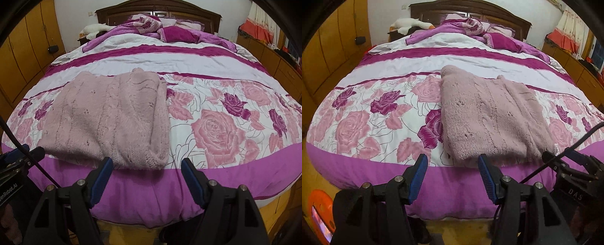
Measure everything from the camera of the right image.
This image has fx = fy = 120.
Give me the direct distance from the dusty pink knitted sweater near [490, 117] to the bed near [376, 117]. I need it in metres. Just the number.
0.206
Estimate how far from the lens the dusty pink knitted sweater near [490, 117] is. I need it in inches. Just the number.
6.1
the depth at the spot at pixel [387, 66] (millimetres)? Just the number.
356
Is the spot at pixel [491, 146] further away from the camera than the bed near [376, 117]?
No.
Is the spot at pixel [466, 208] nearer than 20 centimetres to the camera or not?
Yes.
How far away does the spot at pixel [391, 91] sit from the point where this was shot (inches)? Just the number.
9.6
